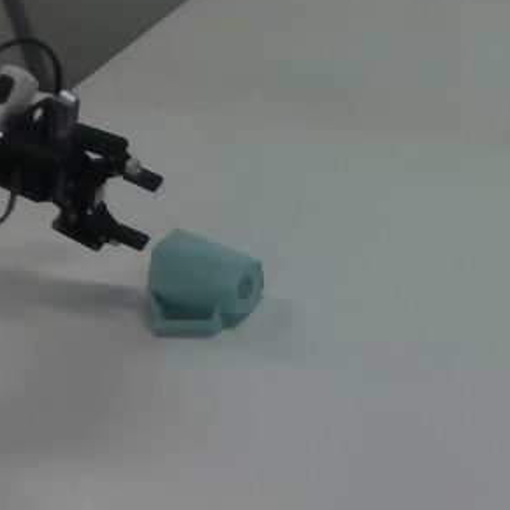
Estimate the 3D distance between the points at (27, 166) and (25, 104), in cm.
8.7
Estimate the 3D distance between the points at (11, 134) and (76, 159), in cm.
7.9
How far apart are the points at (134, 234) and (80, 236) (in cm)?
6.1
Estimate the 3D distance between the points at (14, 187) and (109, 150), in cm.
11.9
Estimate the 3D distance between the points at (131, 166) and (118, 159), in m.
0.018
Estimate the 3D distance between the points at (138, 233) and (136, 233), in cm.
0.2
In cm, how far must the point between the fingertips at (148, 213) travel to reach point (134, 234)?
4.4
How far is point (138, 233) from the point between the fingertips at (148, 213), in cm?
4.4
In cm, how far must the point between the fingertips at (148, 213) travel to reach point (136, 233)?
4.4
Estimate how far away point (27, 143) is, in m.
1.120
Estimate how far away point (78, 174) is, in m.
1.120
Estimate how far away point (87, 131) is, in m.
1.112
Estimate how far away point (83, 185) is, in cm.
113.6
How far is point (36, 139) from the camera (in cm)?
112.6
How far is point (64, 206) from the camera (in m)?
1.164
